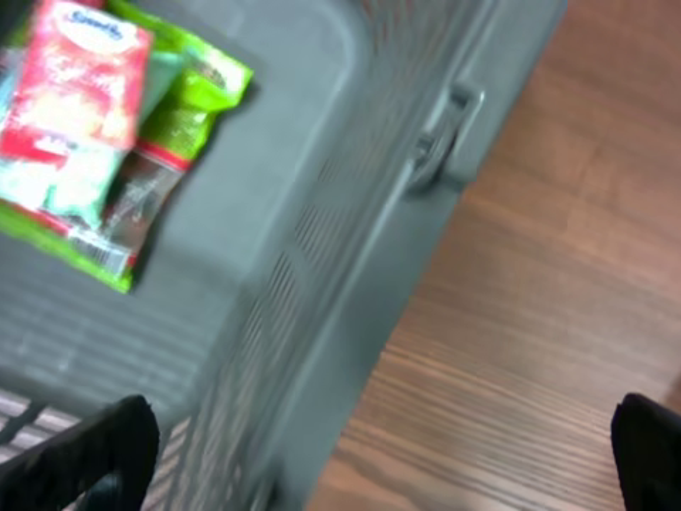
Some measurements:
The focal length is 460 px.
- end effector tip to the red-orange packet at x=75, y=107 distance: 278 millimeters
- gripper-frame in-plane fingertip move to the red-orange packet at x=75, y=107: 183 millimeters left, 33 millimeters up
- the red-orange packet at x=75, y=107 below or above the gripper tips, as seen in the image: above
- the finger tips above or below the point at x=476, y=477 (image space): above
